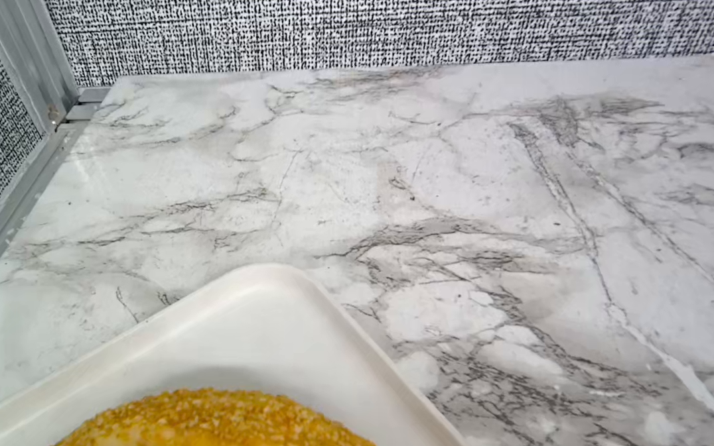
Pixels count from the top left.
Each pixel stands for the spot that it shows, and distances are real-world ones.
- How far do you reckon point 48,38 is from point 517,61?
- 41.6 centimetres.
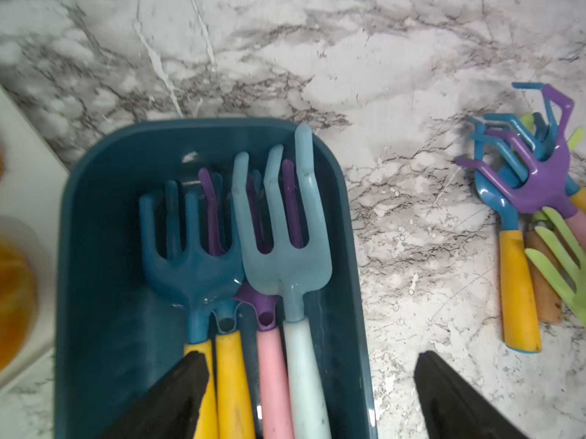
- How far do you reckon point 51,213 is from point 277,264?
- 17.9 centimetres.
